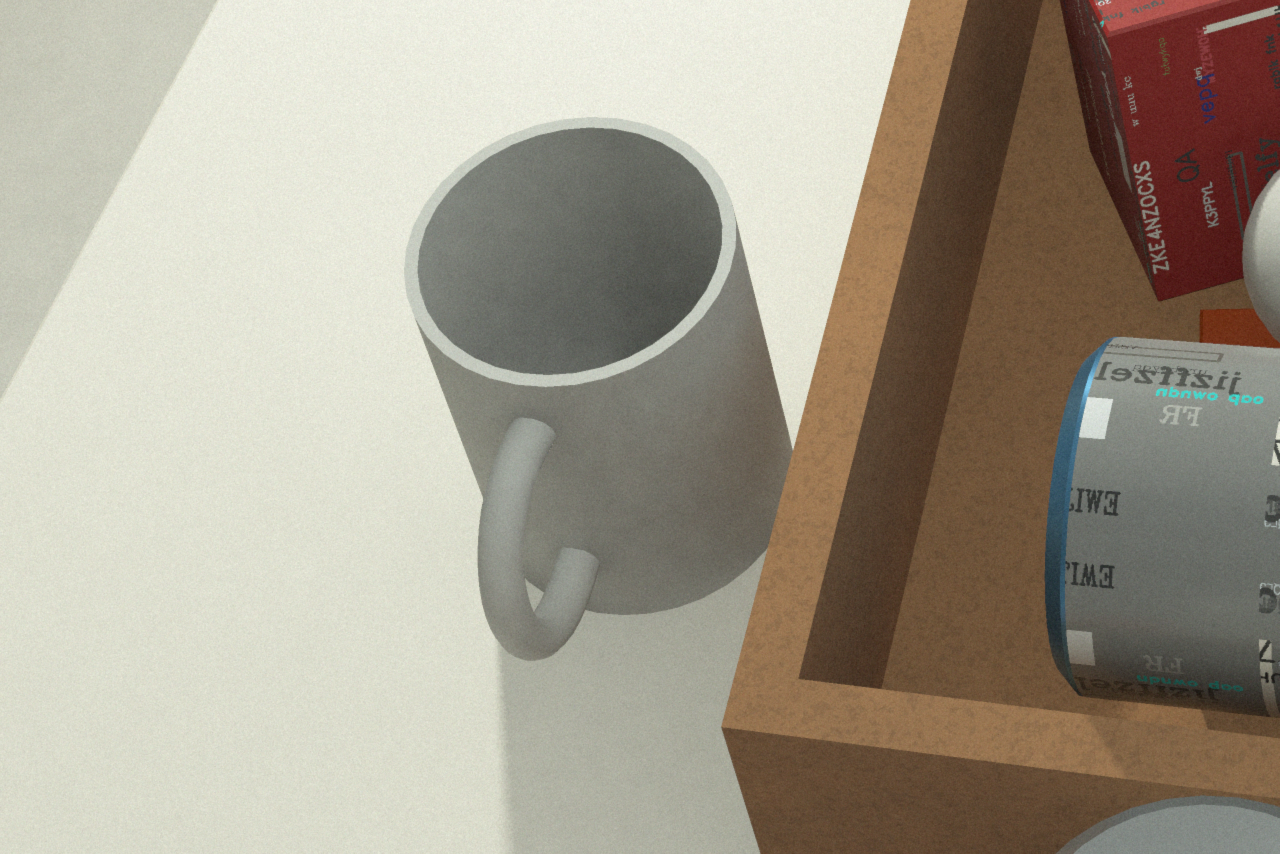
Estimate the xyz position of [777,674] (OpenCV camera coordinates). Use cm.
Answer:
(2.7, 4.9, 70.8)

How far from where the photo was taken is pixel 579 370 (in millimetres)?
847

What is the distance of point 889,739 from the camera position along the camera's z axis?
695 mm

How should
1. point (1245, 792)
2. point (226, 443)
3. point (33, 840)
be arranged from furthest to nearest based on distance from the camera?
point (226, 443), point (33, 840), point (1245, 792)

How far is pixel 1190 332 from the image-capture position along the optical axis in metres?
0.826

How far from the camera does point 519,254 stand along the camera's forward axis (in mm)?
806

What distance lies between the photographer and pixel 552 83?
2.981ft

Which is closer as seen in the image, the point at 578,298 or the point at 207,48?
the point at 578,298

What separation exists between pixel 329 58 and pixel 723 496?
0.671 feet

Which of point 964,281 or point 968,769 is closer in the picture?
point 968,769

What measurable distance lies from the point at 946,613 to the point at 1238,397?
123 mm

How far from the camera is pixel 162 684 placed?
2.702ft

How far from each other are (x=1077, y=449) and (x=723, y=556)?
0.132 m

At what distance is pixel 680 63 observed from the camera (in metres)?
0.905

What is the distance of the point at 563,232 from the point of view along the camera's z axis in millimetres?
806

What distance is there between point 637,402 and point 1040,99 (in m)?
0.178

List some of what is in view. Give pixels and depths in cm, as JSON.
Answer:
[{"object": "mug", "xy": [625, 438], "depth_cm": 75.6}]

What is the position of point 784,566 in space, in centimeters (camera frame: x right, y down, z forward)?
(2.9, 2.8, 72.2)
